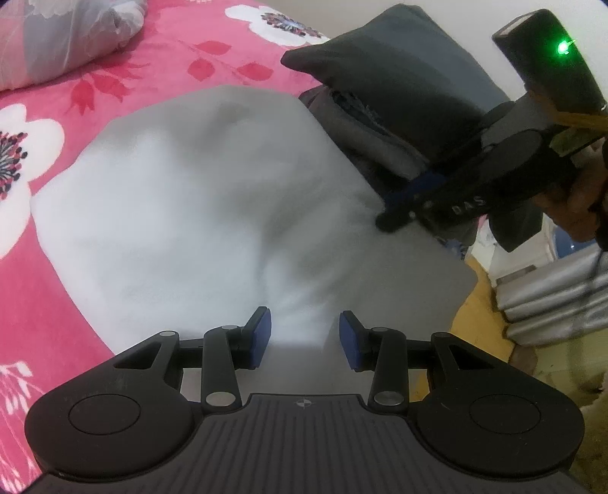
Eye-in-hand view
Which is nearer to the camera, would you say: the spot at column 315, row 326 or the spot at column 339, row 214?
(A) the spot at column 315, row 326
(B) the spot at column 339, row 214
(A) the spot at column 315, row 326
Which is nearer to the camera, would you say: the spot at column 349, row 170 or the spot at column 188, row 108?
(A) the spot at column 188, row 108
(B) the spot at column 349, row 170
(A) the spot at column 188, row 108
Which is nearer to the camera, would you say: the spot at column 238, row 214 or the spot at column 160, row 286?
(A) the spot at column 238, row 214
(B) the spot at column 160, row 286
(B) the spot at column 160, row 286
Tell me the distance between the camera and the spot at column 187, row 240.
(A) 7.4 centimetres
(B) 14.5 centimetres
(B) 14.5 centimetres
